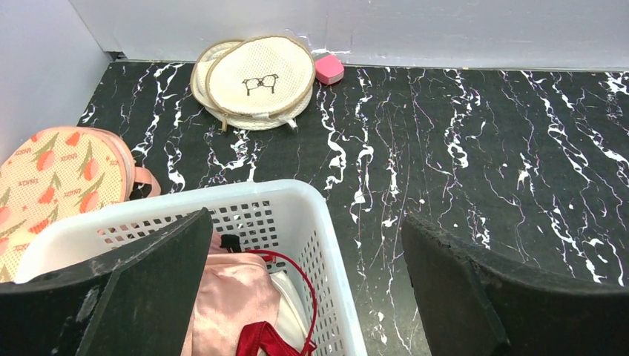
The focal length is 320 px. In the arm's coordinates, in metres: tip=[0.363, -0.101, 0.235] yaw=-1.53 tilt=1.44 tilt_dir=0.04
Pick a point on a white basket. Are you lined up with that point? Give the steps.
White basket: at (271, 211)
Spot straight below the gripper: (306, 307)
Gap right in the picture ≈ -0.035 m
Gap up in the picture ≈ 0.079 m
Picture right, in the arm's axes = (cos(yaw), sin(yaw)) = (cos(-1.53), sin(-1.53)) = (0.041, -0.999)
Picture up, in the arm's axes = (-sin(yaw), cos(yaw)) = (0.999, 0.041)
Move = gap right × picture right + gap up × picture up = -0.035 × (0.041, -0.999) + 0.079 × (0.999, 0.041) = (0.077, 0.038) m
New position = tip + move = (0.363, -0.101) + (0.077, 0.038) = (0.440, -0.063) m
Distance to move = √(0.077² + 0.038²) = 0.086 m
Lined up (within 0.02 m)? 0.086 ≥ 0.02, so no
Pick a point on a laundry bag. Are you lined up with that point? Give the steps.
Laundry bag: at (252, 79)
Spot straight below the gripper: (306, 307)
Gap right in the picture ≈ -0.087 m
Gap up in the picture ≈ 0.330 m
Picture right, in the arm's axes = (cos(yaw), sin(yaw)) = (cos(-1.53), sin(-1.53)) = (0.041, -0.999)
Picture up, in the arm's axes = (-sin(yaw), cos(yaw)) = (0.999, 0.041)
Move = gap right × picture right + gap up × picture up = -0.087 × (0.041, -0.999) + 0.330 × (0.999, 0.041) = (0.326, 0.100) m
New position = tip + move = (0.363, -0.101) + (0.326, 0.100) = (0.689, -0.001) m
Distance to move = √(0.326² + 0.100²) = 0.341 m
Lined up (within 0.02 m)? 0.341 ≥ 0.02, so no
